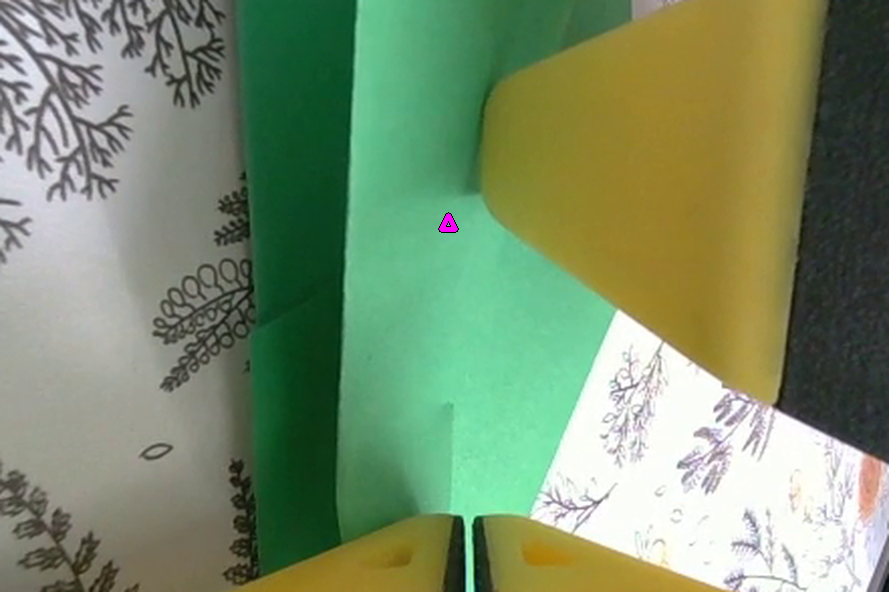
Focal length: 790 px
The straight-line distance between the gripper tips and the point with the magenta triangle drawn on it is four centimetres.
